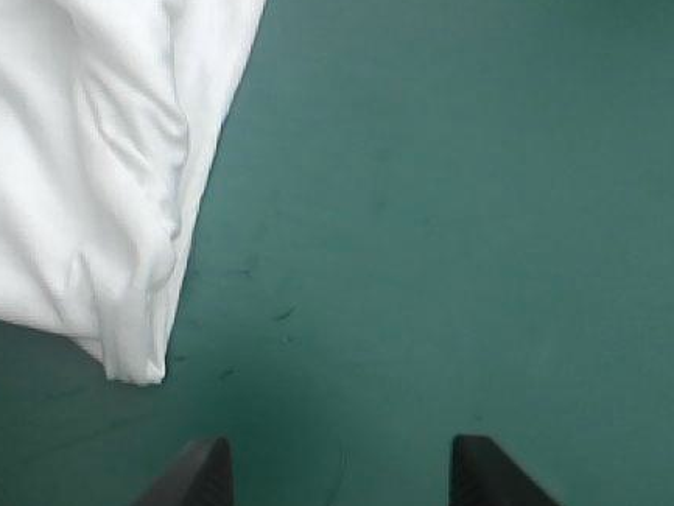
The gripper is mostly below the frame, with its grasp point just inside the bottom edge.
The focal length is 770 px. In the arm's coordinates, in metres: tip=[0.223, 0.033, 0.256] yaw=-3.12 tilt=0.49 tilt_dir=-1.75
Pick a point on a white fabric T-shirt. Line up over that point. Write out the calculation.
White fabric T-shirt: pixel (31, 101)
Going straight down, the gripper lands at: (276, 423)
Offset right in the image ≈ -0.099 m
Offset up in the image ≈ 0.122 m
Image right, in the arm's axes = (cos(yaw), sin(yaw)) = (cos(-3.12), sin(-3.12)) = (-1.000, -0.022)
Image up, in the arm's axes = (-sin(yaw), cos(yaw)) = (0.022, -1.000)
Move = offset right × image right + offset up × image up = -0.099 × (-1.000, -0.022) + 0.122 × (0.022, -1.000) = (0.102, -0.120) m
Goal = tip + move = (0.223, 0.033) + (0.102, -0.120) = (0.325, -0.087) m
Length of the move = √(0.102² + (-0.120)²) = 0.157 m
Lined up to begin with (within 0.02 m)? 0.157 ≥ 0.02, so no
